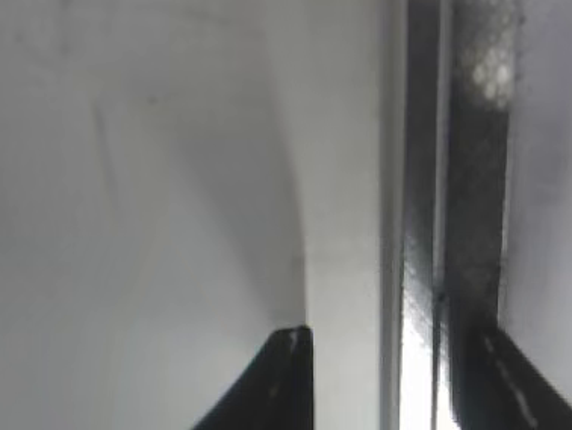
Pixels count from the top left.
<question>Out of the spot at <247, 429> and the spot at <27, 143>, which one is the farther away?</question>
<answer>spot at <27, 143></answer>
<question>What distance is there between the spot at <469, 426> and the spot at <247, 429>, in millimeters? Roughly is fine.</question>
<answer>37</answer>
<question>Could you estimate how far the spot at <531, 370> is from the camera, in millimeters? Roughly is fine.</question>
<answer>99</answer>
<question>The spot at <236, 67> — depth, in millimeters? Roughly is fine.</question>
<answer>104</answer>
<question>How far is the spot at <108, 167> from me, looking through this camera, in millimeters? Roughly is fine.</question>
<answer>112</answer>
